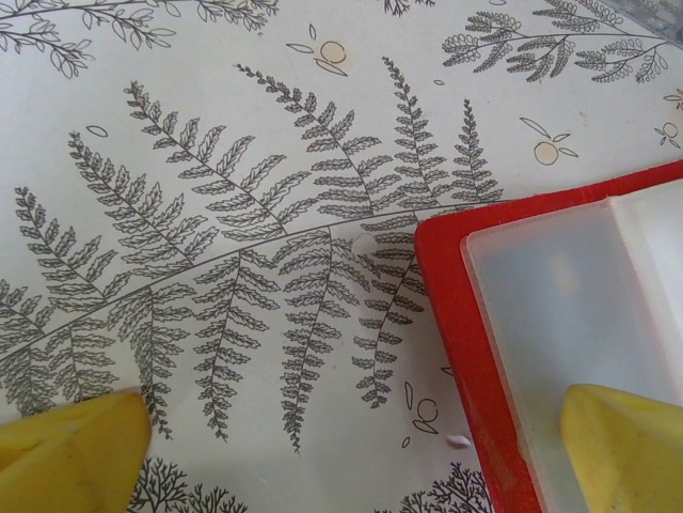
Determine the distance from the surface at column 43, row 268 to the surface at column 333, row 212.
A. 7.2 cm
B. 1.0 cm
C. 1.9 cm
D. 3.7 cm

A

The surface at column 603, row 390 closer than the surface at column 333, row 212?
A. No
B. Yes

B

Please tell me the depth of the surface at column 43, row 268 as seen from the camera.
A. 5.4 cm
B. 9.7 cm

B

